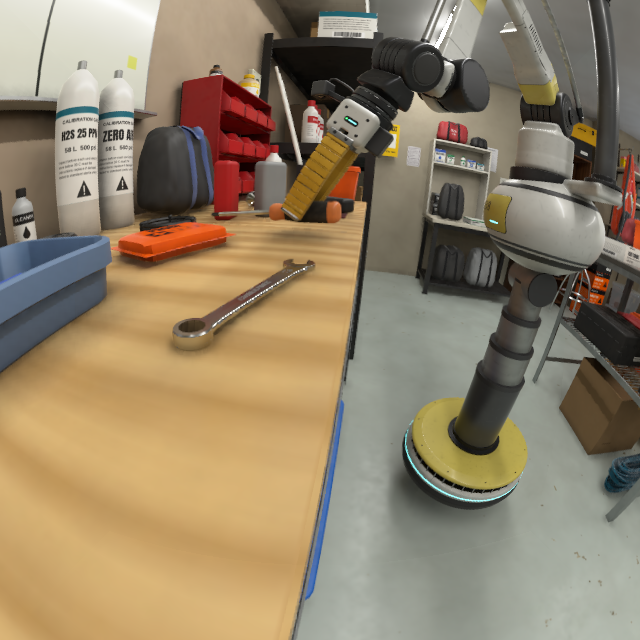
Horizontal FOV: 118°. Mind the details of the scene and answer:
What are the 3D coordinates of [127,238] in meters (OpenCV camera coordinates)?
(-0.211, -0.089, 0.290)

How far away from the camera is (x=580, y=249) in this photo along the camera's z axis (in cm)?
49.2

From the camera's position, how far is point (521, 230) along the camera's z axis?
1.825 ft

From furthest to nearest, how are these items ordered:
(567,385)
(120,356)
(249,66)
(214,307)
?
(567,385) > (249,66) > (214,307) > (120,356)

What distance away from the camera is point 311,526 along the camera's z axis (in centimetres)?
7.4

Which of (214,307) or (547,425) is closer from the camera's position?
(214,307)

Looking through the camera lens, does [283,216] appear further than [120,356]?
Yes

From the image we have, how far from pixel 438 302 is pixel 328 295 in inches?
110.91

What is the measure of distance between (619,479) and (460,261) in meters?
2.462

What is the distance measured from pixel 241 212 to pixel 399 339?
71.71 inches

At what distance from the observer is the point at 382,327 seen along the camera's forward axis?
7.406ft

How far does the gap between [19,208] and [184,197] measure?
35.7 centimetres

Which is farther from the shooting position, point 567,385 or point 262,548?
point 567,385

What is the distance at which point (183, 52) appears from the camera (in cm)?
66.0

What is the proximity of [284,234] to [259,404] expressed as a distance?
0.356 metres

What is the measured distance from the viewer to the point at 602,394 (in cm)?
106.8

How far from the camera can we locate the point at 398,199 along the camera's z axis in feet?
10.441

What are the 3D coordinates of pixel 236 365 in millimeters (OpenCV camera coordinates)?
(-39, 21, 140)

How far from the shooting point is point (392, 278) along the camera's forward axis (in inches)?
132.66

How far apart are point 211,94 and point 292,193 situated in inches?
25.99

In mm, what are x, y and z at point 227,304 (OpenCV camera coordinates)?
(-57, -10, 186)

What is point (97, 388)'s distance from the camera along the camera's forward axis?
112 millimetres

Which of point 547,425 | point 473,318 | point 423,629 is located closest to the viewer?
point 423,629
